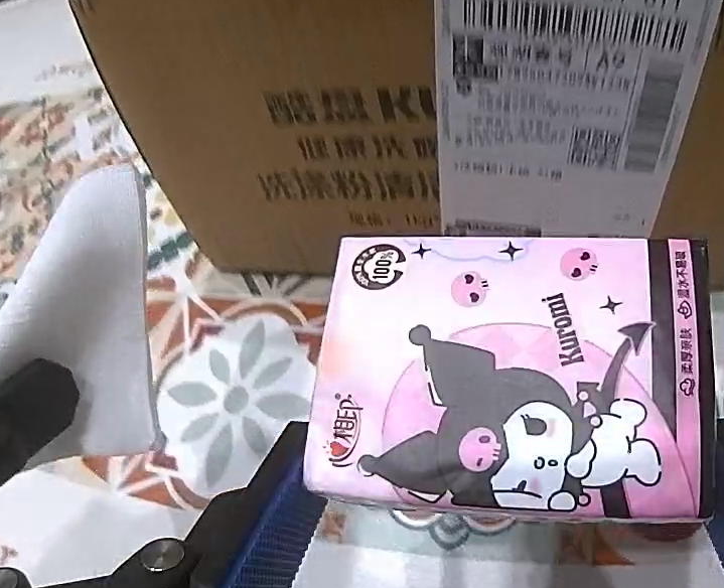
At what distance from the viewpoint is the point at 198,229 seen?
25.5cm

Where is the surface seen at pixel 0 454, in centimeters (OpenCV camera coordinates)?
(-8.2, 3.5, 11.7)

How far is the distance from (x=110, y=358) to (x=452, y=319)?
0.294 feet

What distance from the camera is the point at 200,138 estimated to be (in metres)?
0.210

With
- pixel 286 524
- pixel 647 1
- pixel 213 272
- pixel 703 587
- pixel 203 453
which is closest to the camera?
pixel 286 524

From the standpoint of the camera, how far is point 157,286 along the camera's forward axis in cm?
29.0

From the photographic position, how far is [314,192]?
0.219 meters

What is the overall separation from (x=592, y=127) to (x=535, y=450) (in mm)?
111

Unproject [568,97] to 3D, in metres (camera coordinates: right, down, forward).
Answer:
(0.056, -0.055, 0.159)

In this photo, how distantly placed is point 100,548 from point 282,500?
16.6 centimetres

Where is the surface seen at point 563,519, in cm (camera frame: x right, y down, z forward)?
(3.0, 3.6, 9.0)

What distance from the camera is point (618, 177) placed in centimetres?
17.8

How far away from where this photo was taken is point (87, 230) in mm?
143

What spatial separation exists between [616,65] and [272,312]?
0.171m

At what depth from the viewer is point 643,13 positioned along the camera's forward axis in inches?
5.18

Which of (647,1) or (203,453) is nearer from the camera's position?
(647,1)

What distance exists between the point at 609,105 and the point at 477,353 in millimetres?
98

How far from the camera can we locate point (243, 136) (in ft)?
0.671

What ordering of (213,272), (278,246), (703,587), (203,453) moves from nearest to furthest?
(703,587), (203,453), (278,246), (213,272)

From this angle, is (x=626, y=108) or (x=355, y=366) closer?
(x=355, y=366)

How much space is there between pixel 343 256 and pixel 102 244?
0.069 metres

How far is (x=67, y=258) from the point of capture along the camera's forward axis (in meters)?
0.141

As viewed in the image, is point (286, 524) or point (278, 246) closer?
point (286, 524)
